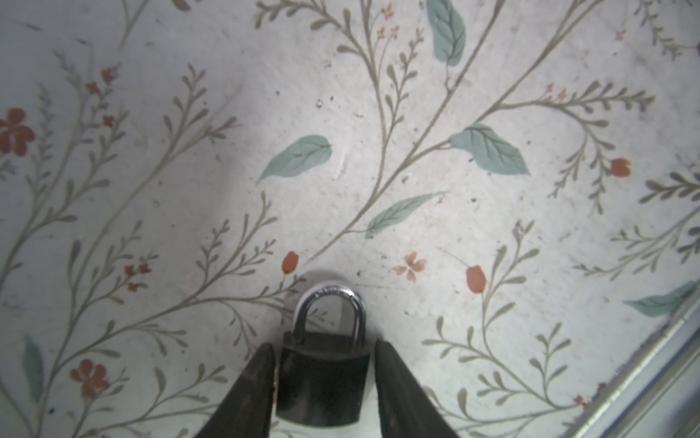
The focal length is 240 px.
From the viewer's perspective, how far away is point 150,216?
0.287 feet

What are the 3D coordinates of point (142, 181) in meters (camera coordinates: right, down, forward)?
(-0.065, -0.012, 0.085)

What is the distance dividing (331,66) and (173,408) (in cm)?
13.9

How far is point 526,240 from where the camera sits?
9.2 cm

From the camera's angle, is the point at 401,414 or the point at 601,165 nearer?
the point at 401,414

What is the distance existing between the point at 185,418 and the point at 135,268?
0.063 metres

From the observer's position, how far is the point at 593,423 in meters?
0.106

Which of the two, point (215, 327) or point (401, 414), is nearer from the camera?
point (401, 414)

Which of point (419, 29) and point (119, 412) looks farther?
point (119, 412)

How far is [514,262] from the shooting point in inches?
3.66

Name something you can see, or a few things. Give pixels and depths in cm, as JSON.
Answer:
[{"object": "padlock", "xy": [322, 382], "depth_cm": 8.3}]

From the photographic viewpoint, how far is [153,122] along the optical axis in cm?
8.2

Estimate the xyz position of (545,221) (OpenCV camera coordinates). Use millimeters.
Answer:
(80, 1, 90)

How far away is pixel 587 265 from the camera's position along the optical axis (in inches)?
3.69

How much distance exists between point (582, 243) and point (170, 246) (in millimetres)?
154

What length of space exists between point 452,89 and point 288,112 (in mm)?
56

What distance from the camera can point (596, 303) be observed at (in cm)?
9.7

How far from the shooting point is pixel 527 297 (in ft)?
0.313
